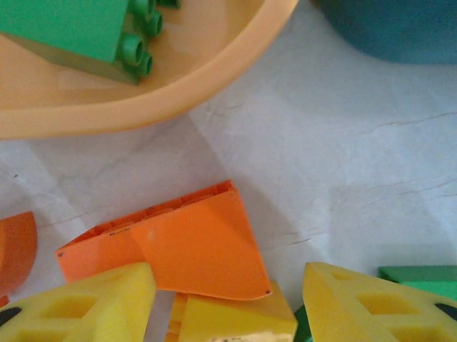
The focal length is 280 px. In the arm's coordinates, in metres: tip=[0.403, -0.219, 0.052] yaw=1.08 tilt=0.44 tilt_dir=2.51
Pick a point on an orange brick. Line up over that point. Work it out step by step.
Orange brick: pixel (193, 242)
Going straight down, the gripper lands at: (226, 277)
Gap right in the picture ≈ -0.010 m
Gap up in the picture ≈ 0.013 m
Picture right, in the arm's axes = (cos(yaw), sin(yaw)) = (cos(1.08), sin(1.08)) = (0.471, 0.882)
Picture up, in the arm's axes = (-sin(yaw), cos(yaw)) = (-0.882, 0.471)
Move = gap right × picture right + gap up × picture up = -0.010 × (0.471, 0.882) + 0.013 × (-0.882, 0.471) = (-0.016, -0.003) m
New position = tip + move = (0.403, -0.219) + (-0.016, -0.003) = (0.387, -0.222) m
Length of the move = √((-0.016)² + (-0.003)²) = 0.016 m
Lined up before the move (within 0.02 m)? 0.016 < 0.02, so yes
